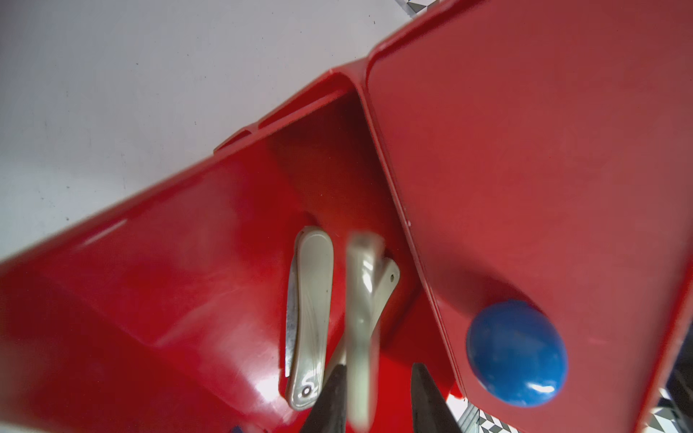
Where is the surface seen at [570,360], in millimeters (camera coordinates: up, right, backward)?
(-45, 75, -86)

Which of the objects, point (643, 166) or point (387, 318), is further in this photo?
point (387, 318)

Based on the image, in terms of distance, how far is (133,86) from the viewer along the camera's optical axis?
0.467ft

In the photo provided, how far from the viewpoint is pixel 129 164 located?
0.473ft

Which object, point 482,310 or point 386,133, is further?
point 482,310

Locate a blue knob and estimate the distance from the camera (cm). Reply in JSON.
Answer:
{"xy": [516, 354], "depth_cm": 7.7}

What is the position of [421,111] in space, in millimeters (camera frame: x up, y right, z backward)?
(30, 17, -67)

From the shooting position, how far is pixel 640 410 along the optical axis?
0.084 meters

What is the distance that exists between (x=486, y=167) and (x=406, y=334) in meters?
0.183

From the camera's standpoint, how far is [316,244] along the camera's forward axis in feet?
0.516

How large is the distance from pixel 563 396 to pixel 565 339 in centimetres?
3.8

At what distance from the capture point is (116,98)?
5.43 inches

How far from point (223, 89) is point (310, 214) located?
111mm

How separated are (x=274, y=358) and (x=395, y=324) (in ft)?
0.354

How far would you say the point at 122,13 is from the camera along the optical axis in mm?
137

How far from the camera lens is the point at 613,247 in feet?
0.200

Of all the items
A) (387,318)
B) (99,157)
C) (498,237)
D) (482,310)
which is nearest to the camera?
(498,237)

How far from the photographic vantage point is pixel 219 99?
0.577 ft

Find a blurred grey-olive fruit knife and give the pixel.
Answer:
[361,322]
